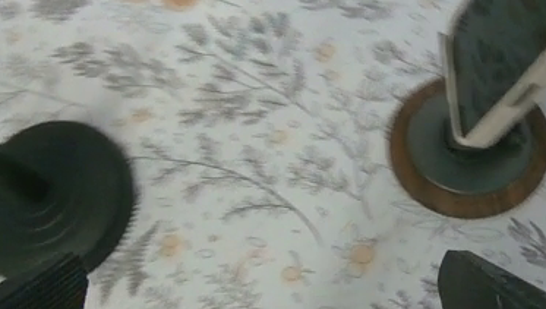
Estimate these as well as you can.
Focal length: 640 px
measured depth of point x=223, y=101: 17 inches.
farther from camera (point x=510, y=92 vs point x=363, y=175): Point x=363, y=175.
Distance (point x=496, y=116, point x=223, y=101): 8 inches.
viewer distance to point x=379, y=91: 16 inches.
